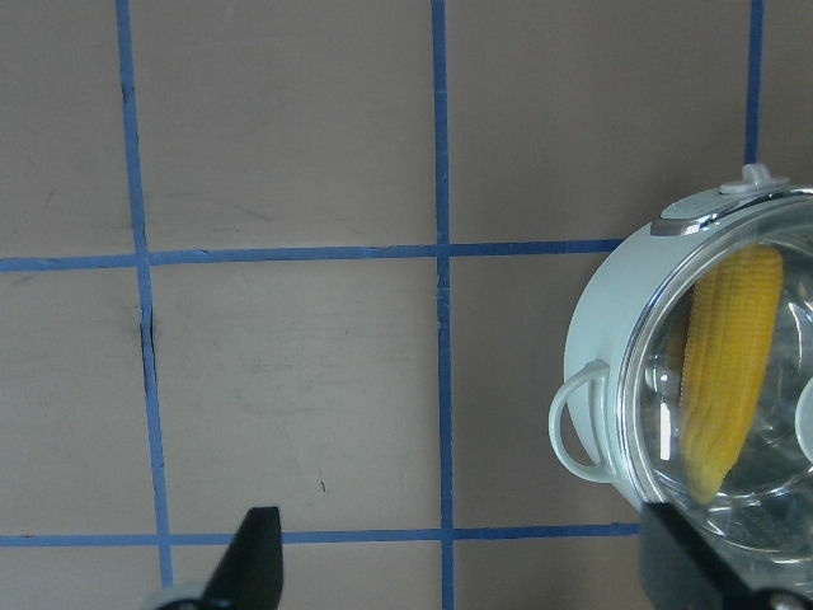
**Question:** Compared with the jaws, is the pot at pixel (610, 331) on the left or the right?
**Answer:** Right.

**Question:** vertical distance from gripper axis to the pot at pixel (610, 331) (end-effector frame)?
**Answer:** 2.0 centimeters up.

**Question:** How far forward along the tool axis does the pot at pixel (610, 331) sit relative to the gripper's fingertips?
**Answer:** 21.1 centimeters.

